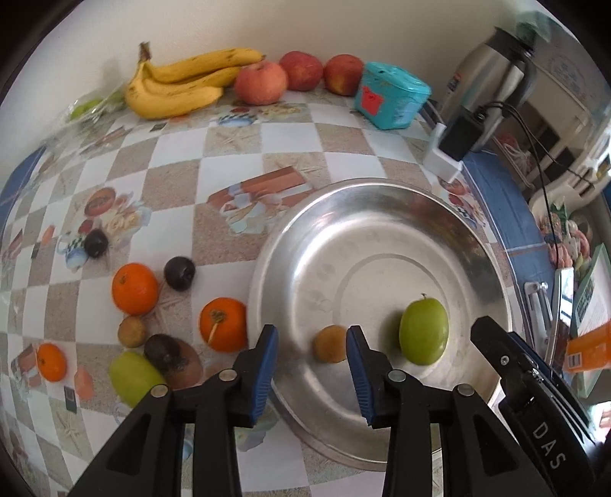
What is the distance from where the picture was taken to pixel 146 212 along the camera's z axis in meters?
0.180

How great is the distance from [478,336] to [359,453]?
0.102m

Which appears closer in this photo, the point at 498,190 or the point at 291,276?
the point at 291,276

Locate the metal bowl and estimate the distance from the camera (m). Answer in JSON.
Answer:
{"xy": [382, 214], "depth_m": 0.205}

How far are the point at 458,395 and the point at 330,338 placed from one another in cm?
9.8

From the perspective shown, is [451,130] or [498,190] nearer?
[451,130]

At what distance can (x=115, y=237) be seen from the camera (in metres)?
0.167

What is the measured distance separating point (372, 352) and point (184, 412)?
0.079m

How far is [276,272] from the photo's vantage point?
15.5cm

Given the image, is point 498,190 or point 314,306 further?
point 498,190

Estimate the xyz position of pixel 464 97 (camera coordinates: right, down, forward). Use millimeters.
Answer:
(268, -297, 257)

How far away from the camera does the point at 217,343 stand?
0.422 feet

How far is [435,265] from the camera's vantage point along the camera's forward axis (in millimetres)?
203

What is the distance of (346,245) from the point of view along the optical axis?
0.638 ft

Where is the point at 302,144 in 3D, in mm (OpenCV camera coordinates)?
(-8, -139, 236)

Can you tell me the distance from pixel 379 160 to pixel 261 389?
26.0 centimetres

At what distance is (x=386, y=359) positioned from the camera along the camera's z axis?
0.293 ft

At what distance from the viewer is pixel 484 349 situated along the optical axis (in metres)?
0.100
